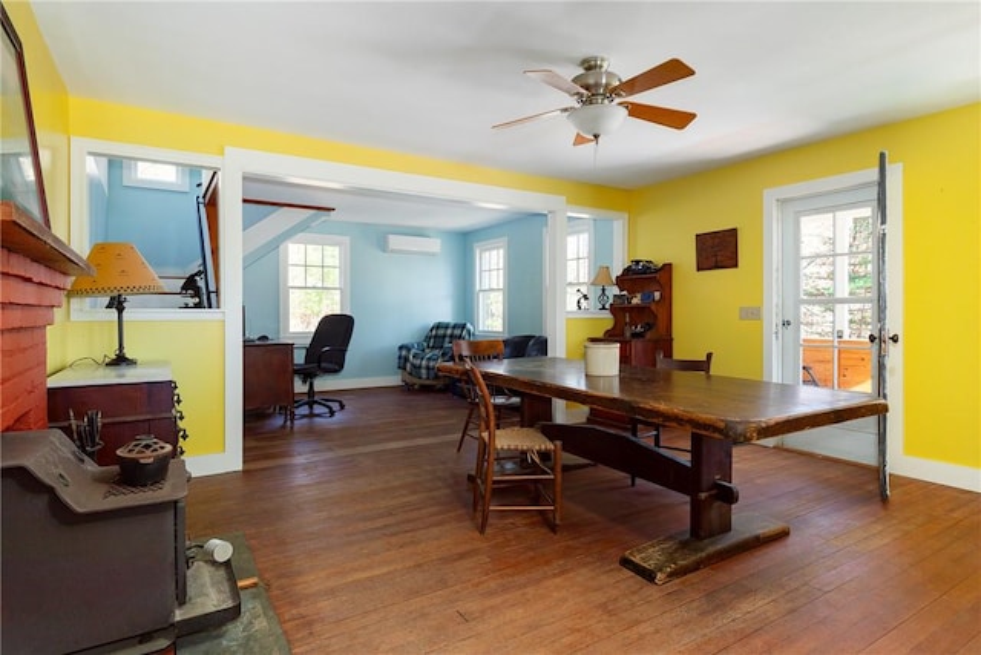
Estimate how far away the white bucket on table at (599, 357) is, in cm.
272.9
